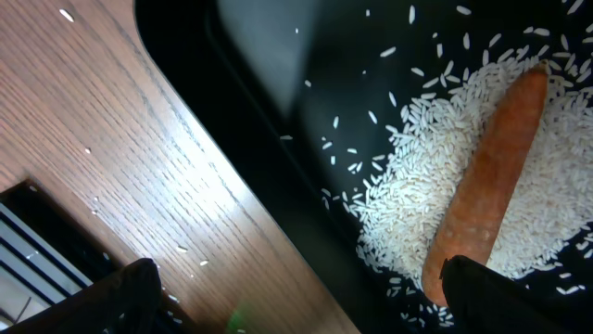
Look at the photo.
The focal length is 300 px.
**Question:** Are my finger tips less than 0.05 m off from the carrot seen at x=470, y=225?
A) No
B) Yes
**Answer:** A

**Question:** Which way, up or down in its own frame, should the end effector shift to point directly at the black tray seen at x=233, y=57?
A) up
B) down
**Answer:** A

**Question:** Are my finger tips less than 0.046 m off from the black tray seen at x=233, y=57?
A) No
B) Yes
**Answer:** A

